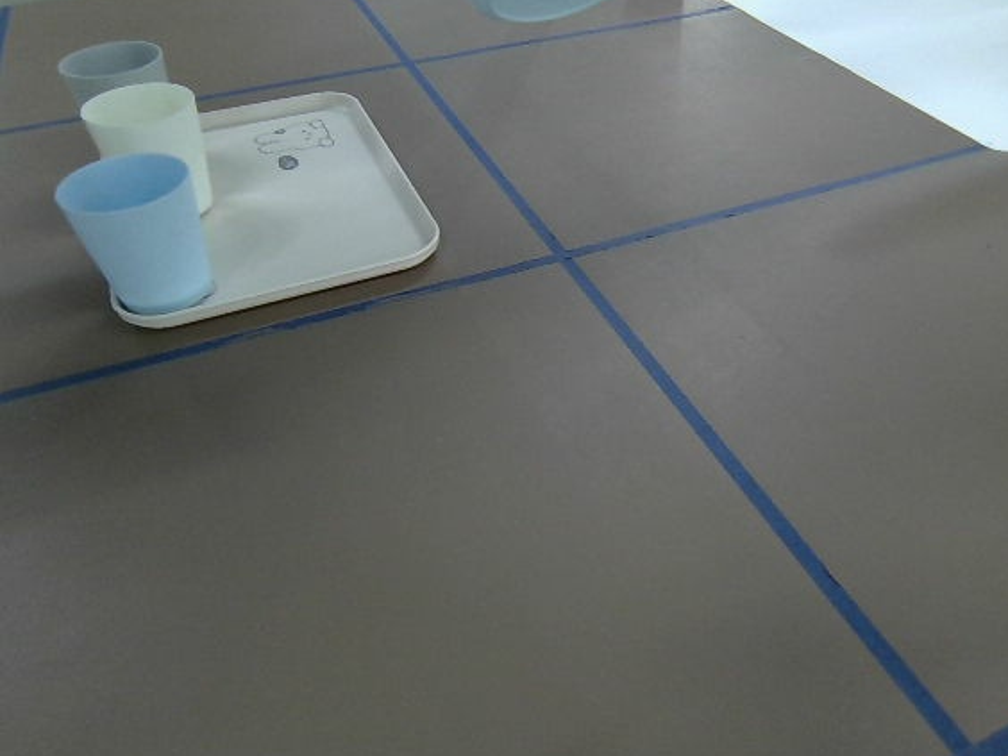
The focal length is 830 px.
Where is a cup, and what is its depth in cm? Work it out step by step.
Pixel: (129, 226)
Opposite edges: (116, 158), (151, 313)
Size in the image = √((151 - 116)² + (313 - 158)²) = 159 px
Real size ≈ 10.0 cm
Depth = focal length · real size / size in the image = 830 · 10.0 / 159 = 52.2 cm
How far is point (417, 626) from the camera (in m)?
0.372
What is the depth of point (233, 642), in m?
0.367
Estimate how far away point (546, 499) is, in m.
0.425
